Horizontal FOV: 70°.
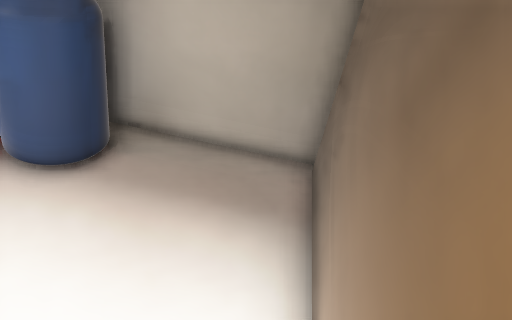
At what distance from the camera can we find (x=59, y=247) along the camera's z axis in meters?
0.41

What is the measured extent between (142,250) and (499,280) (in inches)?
15.02

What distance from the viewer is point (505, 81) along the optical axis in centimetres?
14.1

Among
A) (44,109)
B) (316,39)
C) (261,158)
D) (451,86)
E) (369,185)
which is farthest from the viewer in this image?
(261,158)

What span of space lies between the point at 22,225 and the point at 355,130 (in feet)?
1.30

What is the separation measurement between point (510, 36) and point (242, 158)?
1.659 ft

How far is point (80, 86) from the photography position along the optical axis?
1.604ft

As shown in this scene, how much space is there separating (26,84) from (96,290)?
0.887ft

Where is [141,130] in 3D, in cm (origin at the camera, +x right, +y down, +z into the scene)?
(-20.5, -5.3, 65.3)

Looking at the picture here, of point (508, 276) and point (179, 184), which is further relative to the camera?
point (179, 184)

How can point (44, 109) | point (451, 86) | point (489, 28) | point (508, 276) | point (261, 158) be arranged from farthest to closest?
point (261, 158) → point (44, 109) → point (451, 86) → point (489, 28) → point (508, 276)

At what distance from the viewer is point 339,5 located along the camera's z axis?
0.51 m

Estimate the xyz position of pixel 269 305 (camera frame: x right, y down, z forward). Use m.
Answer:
(0.015, 0.158, 0.396)

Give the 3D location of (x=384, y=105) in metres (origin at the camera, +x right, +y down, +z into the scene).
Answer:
(0.102, -0.043, 0.289)

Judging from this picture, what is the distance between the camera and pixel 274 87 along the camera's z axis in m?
0.59

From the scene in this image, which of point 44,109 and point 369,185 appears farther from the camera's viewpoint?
point 44,109

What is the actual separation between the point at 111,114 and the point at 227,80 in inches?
8.87

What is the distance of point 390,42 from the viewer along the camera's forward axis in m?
0.31

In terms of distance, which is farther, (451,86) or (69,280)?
(69,280)

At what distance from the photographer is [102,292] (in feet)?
1.23

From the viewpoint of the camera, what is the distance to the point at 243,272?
0.43m

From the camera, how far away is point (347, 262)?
0.30 meters

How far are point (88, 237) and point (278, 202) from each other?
0.854ft
